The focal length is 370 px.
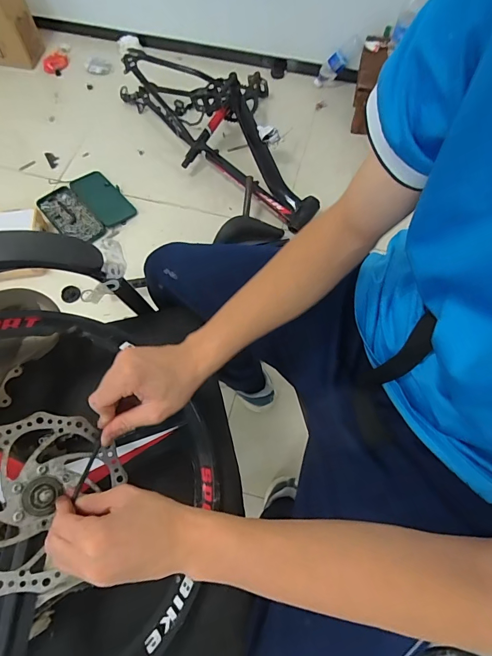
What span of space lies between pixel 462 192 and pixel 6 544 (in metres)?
0.481

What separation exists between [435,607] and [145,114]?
1617 mm

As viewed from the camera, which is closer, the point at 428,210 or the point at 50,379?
the point at 428,210

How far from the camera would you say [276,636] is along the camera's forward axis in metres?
0.409

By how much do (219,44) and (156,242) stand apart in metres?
0.938

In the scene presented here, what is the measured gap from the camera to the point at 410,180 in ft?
1.035

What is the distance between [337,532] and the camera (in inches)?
12.09

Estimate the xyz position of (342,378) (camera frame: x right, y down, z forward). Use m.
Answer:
(0.133, 0.069, 0.517)

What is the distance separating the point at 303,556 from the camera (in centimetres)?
29.3

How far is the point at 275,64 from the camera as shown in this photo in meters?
1.522

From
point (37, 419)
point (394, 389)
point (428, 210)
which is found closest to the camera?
point (428, 210)

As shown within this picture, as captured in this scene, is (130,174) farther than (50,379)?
Yes

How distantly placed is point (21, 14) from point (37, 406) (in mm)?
1558

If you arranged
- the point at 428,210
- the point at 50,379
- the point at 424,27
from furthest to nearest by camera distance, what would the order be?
the point at 50,379, the point at 428,210, the point at 424,27

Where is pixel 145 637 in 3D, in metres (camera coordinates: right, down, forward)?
(-0.107, 0.331, 0.401)

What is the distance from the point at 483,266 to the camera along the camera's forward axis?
31.0 centimetres

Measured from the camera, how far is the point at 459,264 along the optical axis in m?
0.329

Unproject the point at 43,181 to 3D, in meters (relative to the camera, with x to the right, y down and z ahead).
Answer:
(-0.703, -0.509, 1.301)

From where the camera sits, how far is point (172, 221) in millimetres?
1269

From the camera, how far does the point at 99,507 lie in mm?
346

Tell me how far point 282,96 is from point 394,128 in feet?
4.611

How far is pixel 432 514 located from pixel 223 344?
289 mm
